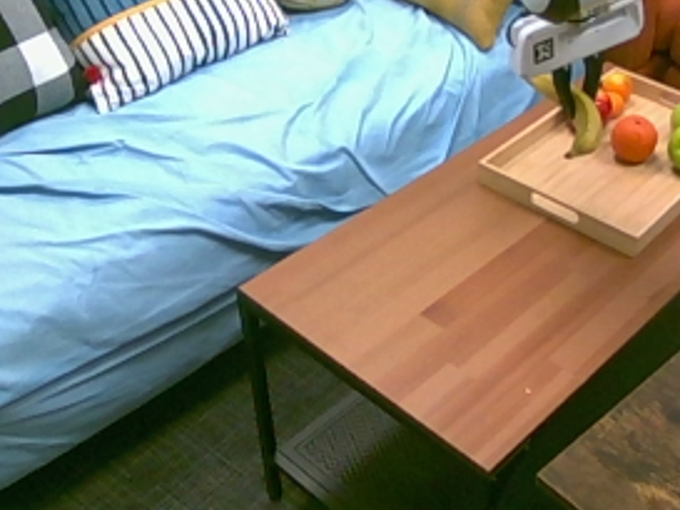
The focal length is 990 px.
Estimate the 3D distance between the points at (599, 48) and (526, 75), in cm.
11.6
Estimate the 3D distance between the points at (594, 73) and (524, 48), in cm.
14.0
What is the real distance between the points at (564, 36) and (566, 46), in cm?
1.5
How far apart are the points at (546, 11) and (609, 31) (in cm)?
22.8
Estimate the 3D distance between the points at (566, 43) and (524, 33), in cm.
6.9
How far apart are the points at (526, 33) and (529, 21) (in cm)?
1.9
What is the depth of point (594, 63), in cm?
137.8
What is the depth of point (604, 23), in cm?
134.4
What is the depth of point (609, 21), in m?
1.35
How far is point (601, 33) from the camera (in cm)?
134.8
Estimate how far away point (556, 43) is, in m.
1.32
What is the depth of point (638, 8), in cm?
135.0
